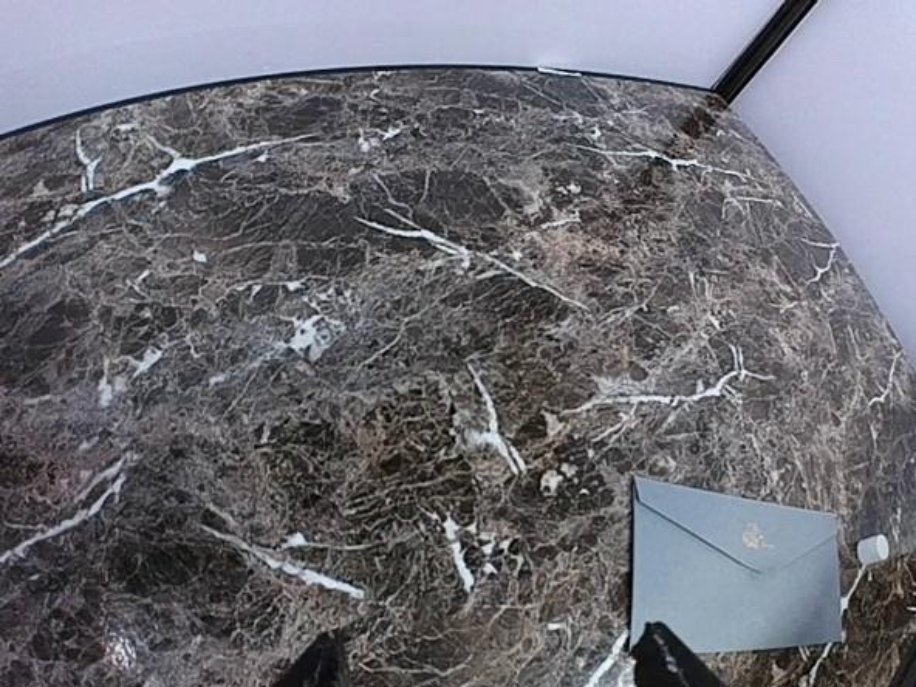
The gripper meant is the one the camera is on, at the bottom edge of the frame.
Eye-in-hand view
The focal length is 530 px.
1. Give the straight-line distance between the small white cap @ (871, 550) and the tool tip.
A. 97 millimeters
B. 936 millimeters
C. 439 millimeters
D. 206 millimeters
C
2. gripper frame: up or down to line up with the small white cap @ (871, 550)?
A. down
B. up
A
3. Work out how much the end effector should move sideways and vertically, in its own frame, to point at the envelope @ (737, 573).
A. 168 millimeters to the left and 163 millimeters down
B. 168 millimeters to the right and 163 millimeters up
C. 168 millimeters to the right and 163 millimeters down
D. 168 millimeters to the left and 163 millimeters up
C
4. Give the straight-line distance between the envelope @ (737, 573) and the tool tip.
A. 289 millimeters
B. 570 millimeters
A
